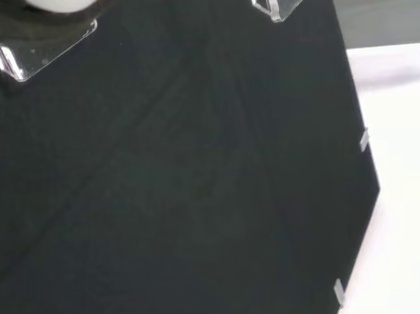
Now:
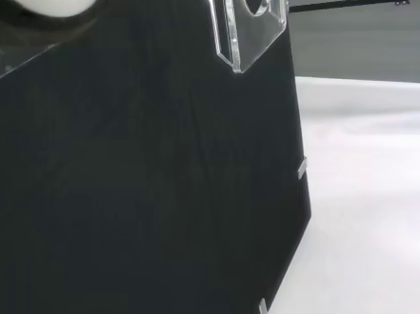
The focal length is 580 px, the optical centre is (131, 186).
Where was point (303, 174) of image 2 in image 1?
[366, 146]
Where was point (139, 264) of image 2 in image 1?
[202, 251]
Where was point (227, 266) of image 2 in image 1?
[295, 248]
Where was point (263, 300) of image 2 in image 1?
[338, 280]
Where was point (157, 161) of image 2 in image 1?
[208, 144]
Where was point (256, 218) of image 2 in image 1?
[321, 195]
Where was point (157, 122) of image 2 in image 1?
[203, 104]
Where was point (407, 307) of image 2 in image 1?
out of view
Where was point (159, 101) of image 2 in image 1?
[203, 82]
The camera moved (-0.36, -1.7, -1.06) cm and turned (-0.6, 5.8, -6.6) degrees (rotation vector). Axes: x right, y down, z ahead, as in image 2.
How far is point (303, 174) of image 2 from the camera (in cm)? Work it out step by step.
In image 1: (366, 146)
Lens distortion: small
Without the rotation = (366, 146) rotated by (0.6, -5.8, 6.6) degrees = (304, 164)
Parallax in y = 164 - 174 = -10 px
Pixels from centre = 164 - 186 = -22 px
Depth = (focal length × move down - pixels from centre × move ahead) / parallax = (580 × (-1.7) - (-22) × (-1.06)) / (-10) = (-986 - 23.32) / (-10) = -1009.32 / (-10) = 100.9 cm
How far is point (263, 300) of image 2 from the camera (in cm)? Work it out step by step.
In image 1: (338, 280)
Lens distortion: small
Without the rotation = (338, 280) rotated by (0.6, -5.8, 6.6) degrees = (262, 290)
Parallax in y = 290 - 300 = -10 px
Pixels from centre = 290 - 186 = 104 px
Depth = (focal length × move down - pixels from centre × move ahead) / parallax = (580 × (-1.7) - 104 × (-1.06)) / (-10) = (-986 - (-110.24)) / (-10) = -875.76 / (-10) = 87.6 cm
